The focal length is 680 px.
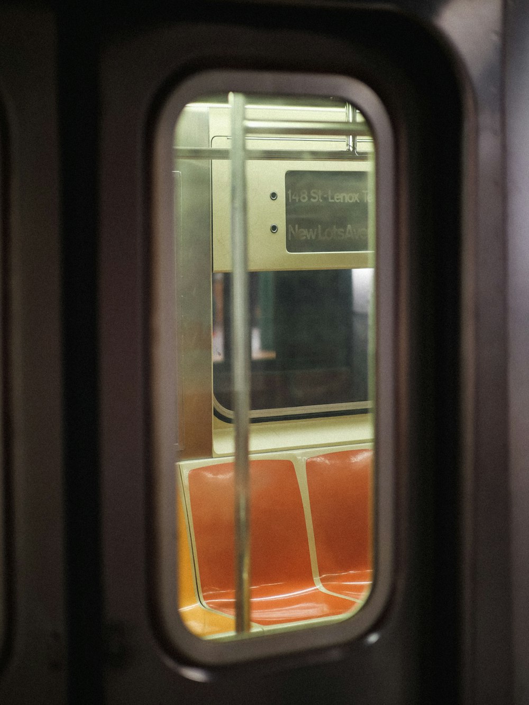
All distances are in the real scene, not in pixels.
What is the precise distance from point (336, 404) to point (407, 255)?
6.47ft

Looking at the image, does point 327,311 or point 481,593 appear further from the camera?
point 327,311

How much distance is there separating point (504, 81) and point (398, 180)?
0.26m

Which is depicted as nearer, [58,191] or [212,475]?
[58,191]

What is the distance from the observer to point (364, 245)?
3135mm

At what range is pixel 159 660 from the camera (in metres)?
1.19

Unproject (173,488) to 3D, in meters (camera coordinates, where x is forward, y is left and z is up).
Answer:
(1.20, 0.16, -0.24)

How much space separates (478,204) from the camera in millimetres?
1265

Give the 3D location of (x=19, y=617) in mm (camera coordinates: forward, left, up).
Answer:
(1143, 410, -444)

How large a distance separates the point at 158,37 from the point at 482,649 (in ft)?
4.13

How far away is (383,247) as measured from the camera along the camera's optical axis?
50.5 inches

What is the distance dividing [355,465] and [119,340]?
74.7 inches

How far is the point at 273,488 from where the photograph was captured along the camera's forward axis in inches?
110

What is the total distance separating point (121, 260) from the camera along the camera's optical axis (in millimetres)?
1163

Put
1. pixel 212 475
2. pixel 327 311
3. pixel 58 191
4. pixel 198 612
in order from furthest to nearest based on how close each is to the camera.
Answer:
pixel 327 311 → pixel 212 475 → pixel 198 612 → pixel 58 191

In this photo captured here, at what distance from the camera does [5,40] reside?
1107mm

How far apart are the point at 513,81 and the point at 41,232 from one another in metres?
0.90

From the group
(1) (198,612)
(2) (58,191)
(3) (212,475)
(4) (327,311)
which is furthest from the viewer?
(4) (327,311)

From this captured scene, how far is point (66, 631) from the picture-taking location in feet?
3.82

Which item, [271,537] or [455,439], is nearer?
[455,439]

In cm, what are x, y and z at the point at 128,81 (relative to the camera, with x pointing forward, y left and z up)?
(115, 23, 46)

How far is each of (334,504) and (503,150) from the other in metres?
1.82

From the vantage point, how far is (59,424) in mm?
1144
